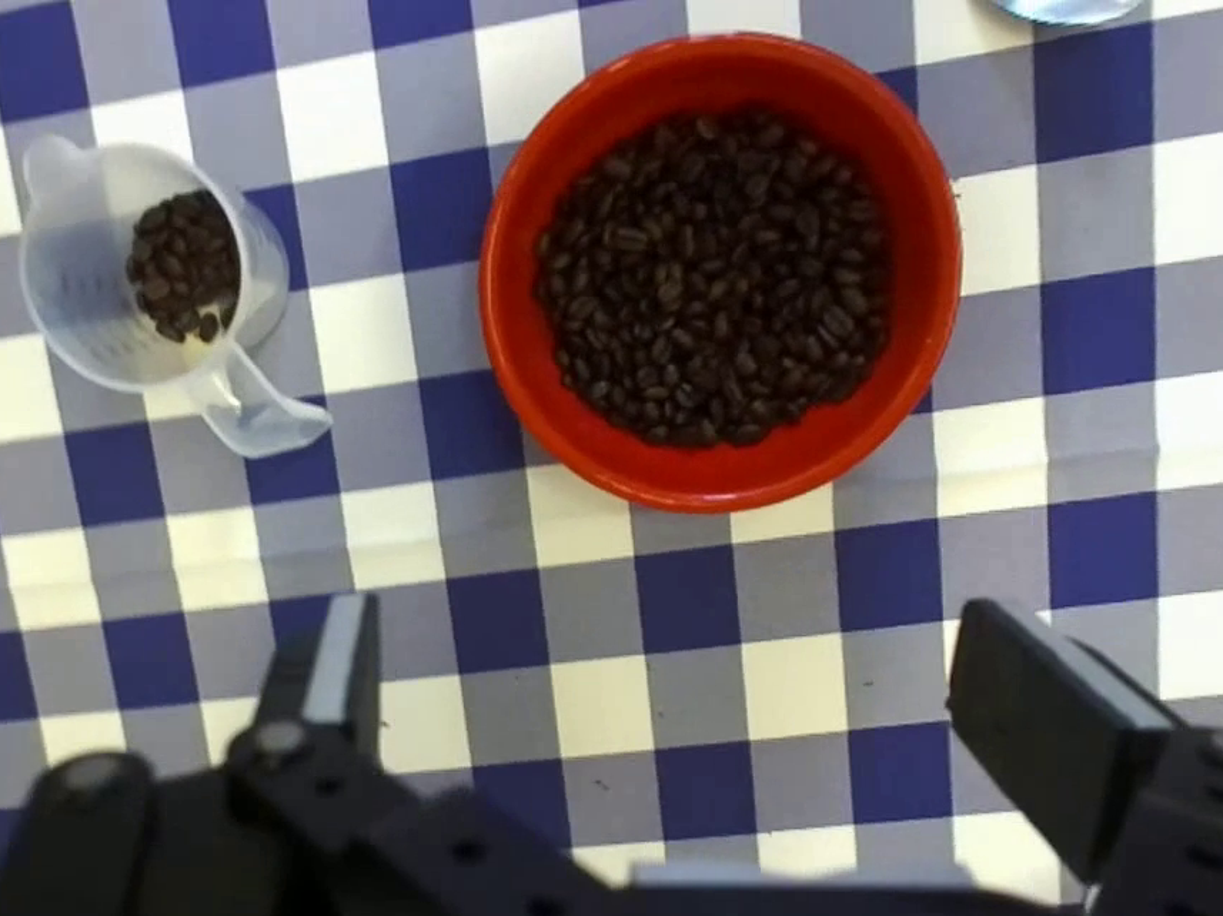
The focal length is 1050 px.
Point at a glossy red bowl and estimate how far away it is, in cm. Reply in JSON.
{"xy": [708, 73], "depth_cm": 35.7}
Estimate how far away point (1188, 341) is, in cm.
39.3
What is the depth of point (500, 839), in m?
0.093
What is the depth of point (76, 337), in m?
0.395
